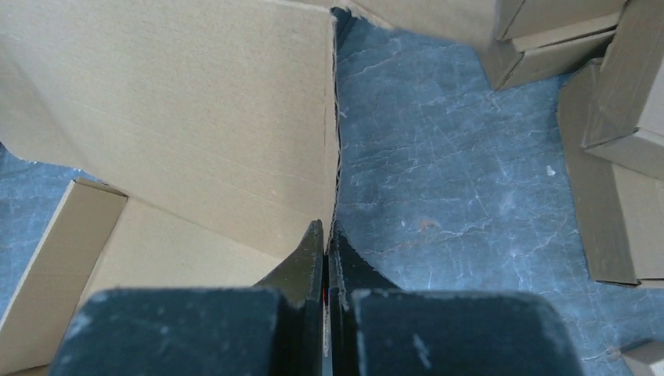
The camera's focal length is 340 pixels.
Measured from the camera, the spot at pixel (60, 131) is 26.1 cm away.
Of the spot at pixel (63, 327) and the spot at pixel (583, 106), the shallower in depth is the spot at pixel (583, 106).
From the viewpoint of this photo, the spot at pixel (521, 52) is 27.5 cm away.
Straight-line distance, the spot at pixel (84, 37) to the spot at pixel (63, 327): 31.0 cm.
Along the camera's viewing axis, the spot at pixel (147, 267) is 34.2 cm out.
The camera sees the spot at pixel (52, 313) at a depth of 32.3 cm.
